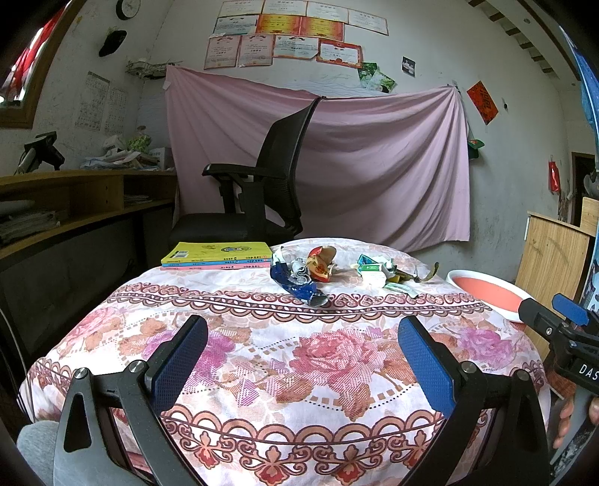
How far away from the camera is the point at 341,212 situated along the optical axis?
4.054 ft

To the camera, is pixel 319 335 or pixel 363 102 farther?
pixel 363 102

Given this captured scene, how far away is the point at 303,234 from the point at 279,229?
1.399 feet

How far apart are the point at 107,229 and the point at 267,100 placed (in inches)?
41.99

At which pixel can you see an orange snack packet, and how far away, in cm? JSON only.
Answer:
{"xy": [320, 264], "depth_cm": 35.6}

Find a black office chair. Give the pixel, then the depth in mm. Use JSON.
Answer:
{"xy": [258, 187], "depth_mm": 610}

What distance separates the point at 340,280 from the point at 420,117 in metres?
1.38

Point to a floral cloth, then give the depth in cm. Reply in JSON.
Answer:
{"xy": [284, 359], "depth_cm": 18.0}

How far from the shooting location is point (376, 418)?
119mm

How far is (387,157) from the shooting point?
1.17 meters

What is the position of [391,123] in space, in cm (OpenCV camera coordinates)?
(52.9, -75.7, 112.1)

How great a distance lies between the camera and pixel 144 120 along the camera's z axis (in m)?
0.92

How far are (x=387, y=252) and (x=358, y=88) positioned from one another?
3.796 feet

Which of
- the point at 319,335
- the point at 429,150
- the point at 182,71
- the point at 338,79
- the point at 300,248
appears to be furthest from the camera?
the point at 429,150

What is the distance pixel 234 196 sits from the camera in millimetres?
1101

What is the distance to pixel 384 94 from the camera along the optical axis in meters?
1.10

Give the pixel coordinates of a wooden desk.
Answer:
(75,202)

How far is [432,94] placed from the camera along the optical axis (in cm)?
108.6

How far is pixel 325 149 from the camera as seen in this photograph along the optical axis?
3.728 ft

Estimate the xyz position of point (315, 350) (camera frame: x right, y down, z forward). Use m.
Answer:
(0.014, 0.090, 0.198)
